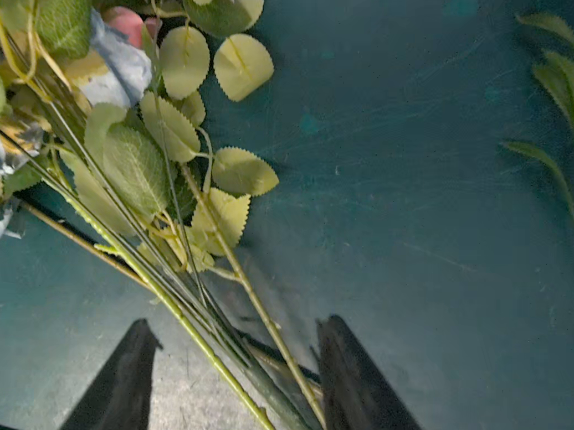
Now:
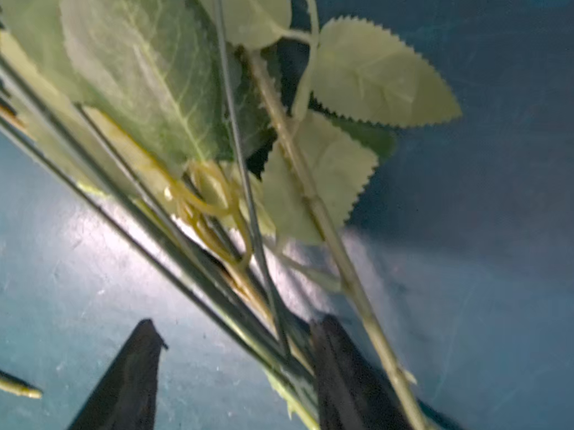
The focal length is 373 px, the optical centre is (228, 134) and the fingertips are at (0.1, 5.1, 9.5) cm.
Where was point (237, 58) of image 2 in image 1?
[175, 167]
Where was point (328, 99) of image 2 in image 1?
[221, 184]
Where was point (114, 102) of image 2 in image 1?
[121, 185]
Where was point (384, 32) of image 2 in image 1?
[246, 152]
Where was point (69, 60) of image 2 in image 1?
[100, 173]
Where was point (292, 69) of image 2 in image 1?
[202, 171]
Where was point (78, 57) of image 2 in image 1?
[107, 166]
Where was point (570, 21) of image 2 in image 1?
[321, 139]
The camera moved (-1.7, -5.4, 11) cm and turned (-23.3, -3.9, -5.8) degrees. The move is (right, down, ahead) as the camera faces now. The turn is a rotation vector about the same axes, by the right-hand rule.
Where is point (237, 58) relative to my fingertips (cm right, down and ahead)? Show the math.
Match in image 1: (175, 167)
Lens distortion: small, but non-square pixels can throw off triangulation
Depth ≈ 9.9 cm
Right of the camera = (x - centre x) × depth / focal length = (237 - 228) × 9.9 / 373 = 0.2 cm
Down from the camera = (y - centre y) × depth / focal length = (58 - 134) × 9.9 / 373 = -2.0 cm
From the fingertips = (right, down, depth) - fingertips = (0.2, -2.0, 9.9) - (0.1, 5.1, 9.5) = (0.1, -7.1, 0.4) cm
Between the fingers? no
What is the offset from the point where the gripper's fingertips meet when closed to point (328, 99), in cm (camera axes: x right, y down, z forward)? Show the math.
Match in image 1: (221, 184)
Lens distortion: small
Corrected for the turn = (221, 184) rotated by (23.3, 3.9, 5.8) degrees = (250, 30)
Disparity in x = 250 - 328 = -78 px
Pixels from centre = 250 - 228 = 22 px
Depth = (focal length × move right - pixels from centre × move ahead) / disparity = (373 × (-1.7) - 22 × 11) / (-78) = (-634.1 - 242) / (-78) = -876.1 / (-78) = 11.2 cm
Right of the camera = (x - centre x) × depth / focal length = (328 - 228) × 11.2 / 373 = 3.0 cm
Down from the camera = (y - centre y) × depth / focal length = (99 - 134) × 11.2 / 373 = -1.1 cm
From the fingertips = (right, down, depth) - fingertips = (3.0, -1.1, 11.2) - (0.1, 5.1, 9.5) = (2.9, -6.2, 1.7) cm
Between the fingers? no
